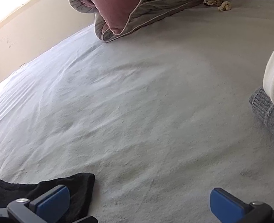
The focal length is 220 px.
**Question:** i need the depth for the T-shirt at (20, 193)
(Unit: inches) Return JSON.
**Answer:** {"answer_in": 9.8}

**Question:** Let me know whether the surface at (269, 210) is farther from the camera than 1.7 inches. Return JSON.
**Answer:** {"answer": true}

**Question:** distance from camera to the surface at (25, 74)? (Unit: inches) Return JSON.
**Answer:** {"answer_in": 37.0}

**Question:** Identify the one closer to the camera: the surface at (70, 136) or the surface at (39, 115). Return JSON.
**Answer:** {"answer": "surface at (70, 136)"}

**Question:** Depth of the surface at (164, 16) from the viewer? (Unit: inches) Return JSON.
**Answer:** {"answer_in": 24.9}

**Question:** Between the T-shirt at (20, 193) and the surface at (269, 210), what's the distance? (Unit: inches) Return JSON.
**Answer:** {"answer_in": 11.2}

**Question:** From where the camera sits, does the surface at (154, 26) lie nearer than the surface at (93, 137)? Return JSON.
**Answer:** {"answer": false}

